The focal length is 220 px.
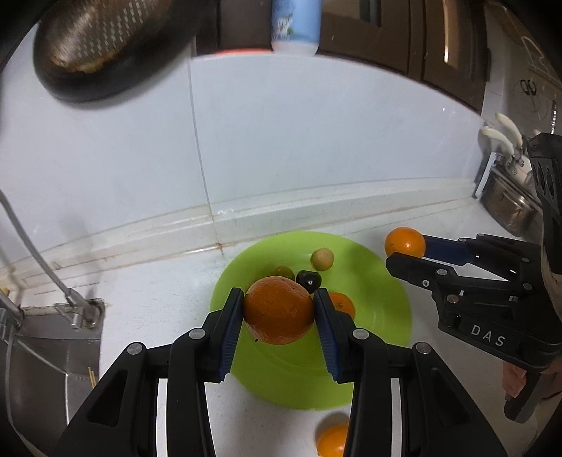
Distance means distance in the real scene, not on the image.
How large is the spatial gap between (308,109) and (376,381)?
26.0cm

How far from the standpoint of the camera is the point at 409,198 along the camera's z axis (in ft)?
1.178

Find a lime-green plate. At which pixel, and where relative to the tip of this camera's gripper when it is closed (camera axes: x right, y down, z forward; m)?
(379, 309), offset (0.113, 0.045, 0.082)

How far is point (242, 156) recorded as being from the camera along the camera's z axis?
0.240 meters

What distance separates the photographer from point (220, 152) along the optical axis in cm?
22.8

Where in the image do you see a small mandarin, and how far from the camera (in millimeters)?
(340, 304), 191 millimeters

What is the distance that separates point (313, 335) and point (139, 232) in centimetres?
25.4

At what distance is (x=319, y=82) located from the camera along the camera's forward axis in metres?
0.200

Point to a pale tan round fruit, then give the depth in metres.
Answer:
(321, 259), 0.251 metres

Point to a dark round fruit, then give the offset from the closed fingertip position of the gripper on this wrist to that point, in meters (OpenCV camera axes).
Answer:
(309, 280), offset (0.034, 0.010, 0.096)

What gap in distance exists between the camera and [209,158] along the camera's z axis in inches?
8.98

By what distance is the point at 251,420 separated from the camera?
13.9cm

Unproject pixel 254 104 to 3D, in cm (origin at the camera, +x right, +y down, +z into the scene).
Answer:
(-2.6, -14.5, 20.2)

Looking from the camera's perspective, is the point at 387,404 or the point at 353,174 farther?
the point at 353,174

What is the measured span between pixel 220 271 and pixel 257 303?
180 millimetres

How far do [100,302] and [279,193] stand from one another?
30.1 cm

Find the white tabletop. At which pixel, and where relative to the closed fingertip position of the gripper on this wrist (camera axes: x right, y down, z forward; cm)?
(147, 306), offset (-16.1, 4.9, 9.2)

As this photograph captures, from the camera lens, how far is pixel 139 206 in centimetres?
23.5

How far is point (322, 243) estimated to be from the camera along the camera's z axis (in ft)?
0.917

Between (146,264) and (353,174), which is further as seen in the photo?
(353,174)

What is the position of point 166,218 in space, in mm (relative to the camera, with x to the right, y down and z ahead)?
(-149, -26, 260)

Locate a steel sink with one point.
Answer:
(38, 355)

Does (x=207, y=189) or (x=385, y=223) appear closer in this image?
(x=207, y=189)
